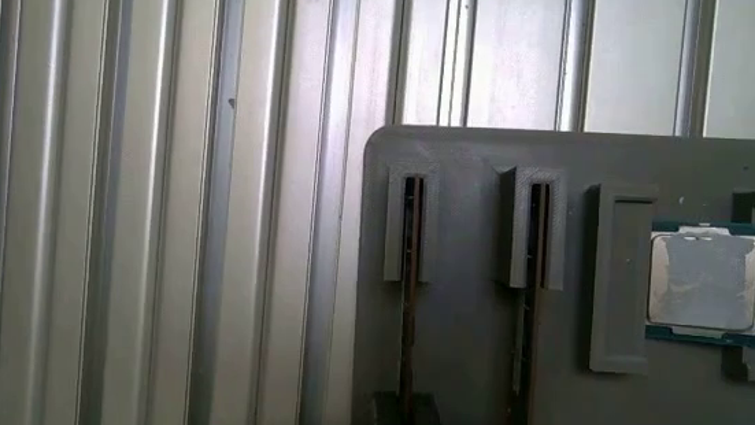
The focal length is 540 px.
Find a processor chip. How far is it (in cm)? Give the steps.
Location: (711, 270)
Edge pixels: (707, 342), (713, 224)
Span in the image = √((713 − 707)² + (342 − 224)²) = 118 px
Physical span ≈ 3.6 cm
Distance = focal length × physical span / span in the image = 540 × 3.6 / 118 = 16.5 cm
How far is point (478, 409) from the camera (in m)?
0.175
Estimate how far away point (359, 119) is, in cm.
18.3
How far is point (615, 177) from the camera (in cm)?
17.0
